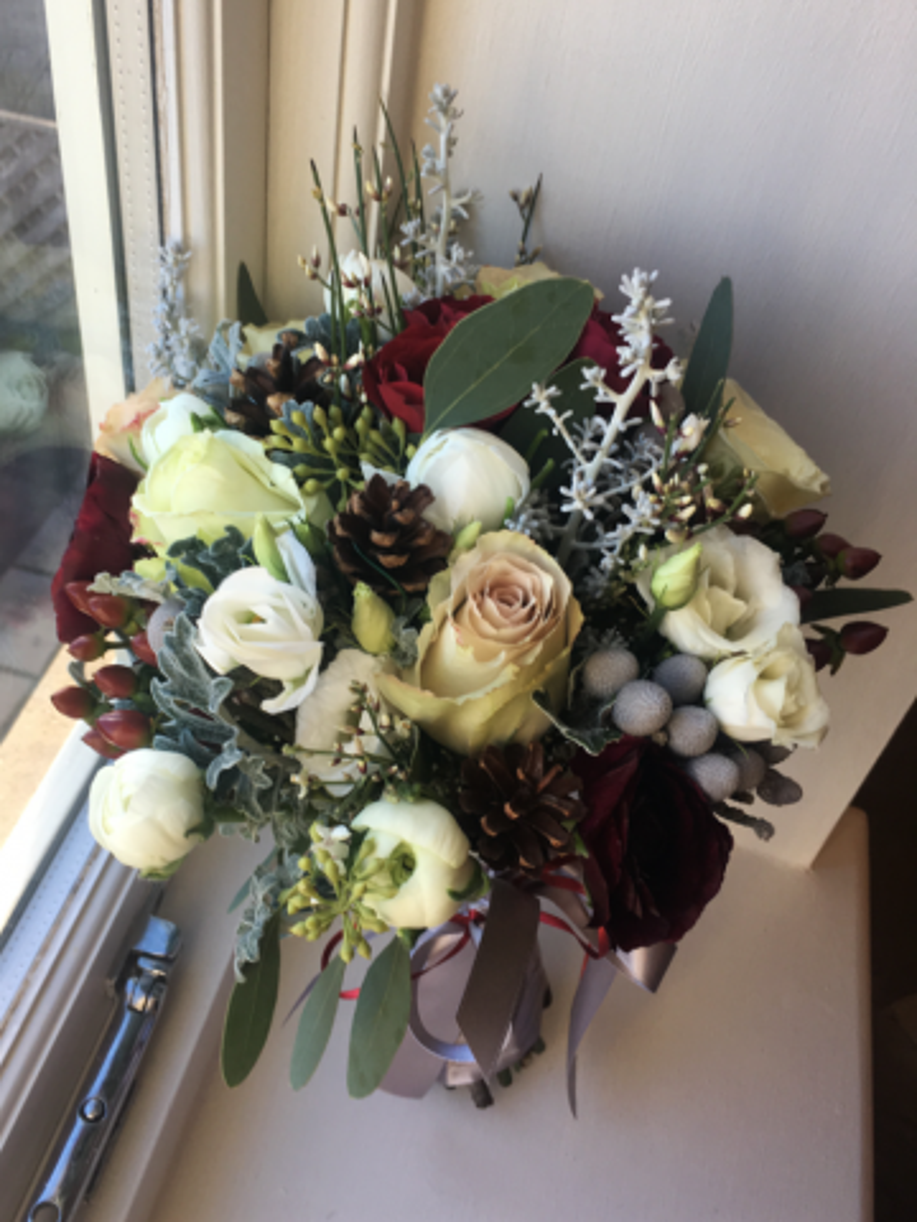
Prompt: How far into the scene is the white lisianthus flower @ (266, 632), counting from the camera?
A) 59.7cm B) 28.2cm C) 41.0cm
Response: B)

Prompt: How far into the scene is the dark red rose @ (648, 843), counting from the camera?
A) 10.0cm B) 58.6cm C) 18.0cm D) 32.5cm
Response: D)

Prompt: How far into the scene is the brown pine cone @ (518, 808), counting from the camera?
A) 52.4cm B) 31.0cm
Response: B)

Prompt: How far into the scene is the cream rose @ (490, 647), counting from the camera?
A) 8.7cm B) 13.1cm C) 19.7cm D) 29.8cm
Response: D)

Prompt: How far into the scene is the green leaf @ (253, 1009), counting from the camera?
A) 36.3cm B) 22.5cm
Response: A)

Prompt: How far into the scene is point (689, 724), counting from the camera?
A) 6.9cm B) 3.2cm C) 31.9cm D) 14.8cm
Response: C)

